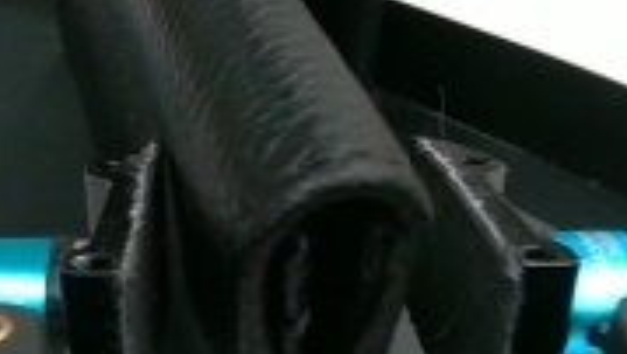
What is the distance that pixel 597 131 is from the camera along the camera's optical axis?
0.198 meters

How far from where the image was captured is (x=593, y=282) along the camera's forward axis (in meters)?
0.087

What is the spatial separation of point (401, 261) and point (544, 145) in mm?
133

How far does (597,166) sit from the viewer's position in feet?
0.655

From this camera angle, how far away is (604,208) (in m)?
0.195

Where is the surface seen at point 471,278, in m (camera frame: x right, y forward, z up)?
(0.018, 0.089, -0.012)

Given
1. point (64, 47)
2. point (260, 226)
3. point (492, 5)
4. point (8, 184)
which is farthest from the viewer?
point (492, 5)

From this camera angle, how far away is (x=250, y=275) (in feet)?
0.265

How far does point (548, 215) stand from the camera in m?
0.195

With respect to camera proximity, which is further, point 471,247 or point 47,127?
point 47,127

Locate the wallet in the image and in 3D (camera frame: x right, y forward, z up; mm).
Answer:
(222, 127), at (-11, 91, 6)

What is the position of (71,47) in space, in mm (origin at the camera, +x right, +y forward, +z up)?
(-73, 225, 39)

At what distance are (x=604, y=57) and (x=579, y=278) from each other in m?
0.223

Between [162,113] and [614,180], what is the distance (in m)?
0.130

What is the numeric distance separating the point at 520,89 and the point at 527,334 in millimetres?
135

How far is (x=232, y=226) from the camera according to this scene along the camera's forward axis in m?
0.082

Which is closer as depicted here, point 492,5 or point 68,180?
point 68,180

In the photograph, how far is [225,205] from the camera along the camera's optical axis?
8.4cm
